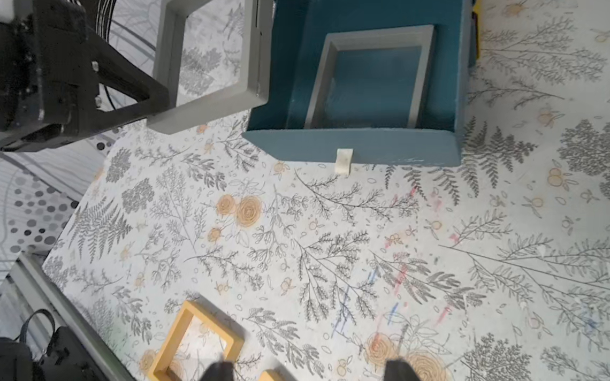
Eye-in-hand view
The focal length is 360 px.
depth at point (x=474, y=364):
30.6 centimetres.
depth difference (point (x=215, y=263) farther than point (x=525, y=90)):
10.4 centimetres.
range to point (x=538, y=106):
34.9 centimetres.
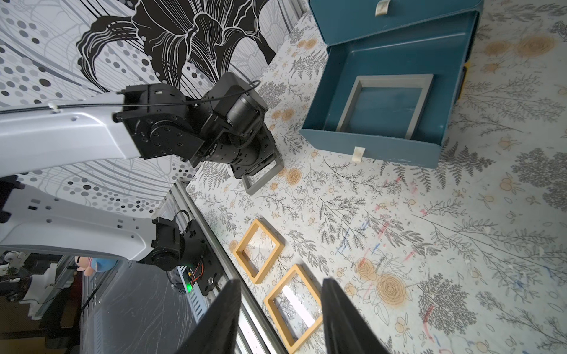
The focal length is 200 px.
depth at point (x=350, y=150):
31.2 centimetres.
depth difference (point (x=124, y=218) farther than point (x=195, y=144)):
8.9 centimetres.
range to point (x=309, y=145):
47.0 centimetres.
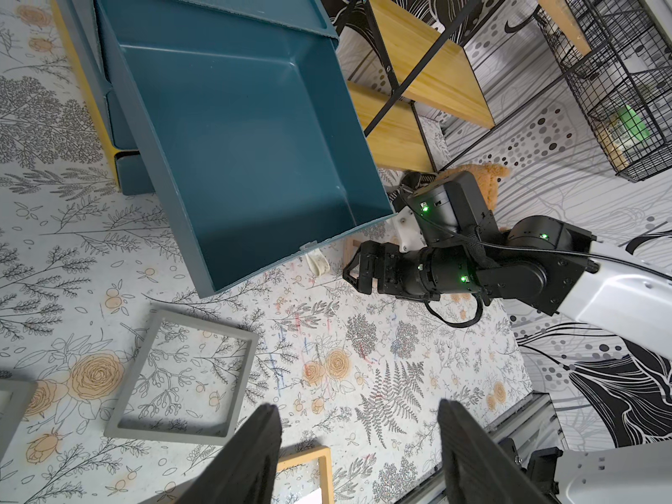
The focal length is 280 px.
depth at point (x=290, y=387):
36.3 centimetres.
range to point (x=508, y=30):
63.5 centimetres.
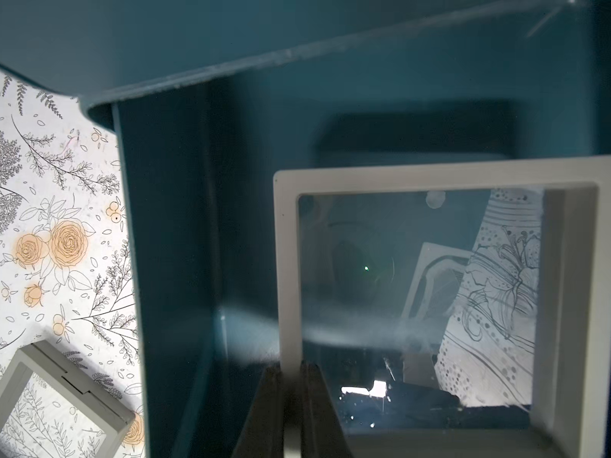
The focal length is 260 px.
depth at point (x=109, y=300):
21.1 centimetres.
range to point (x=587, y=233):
9.6 centimetres.
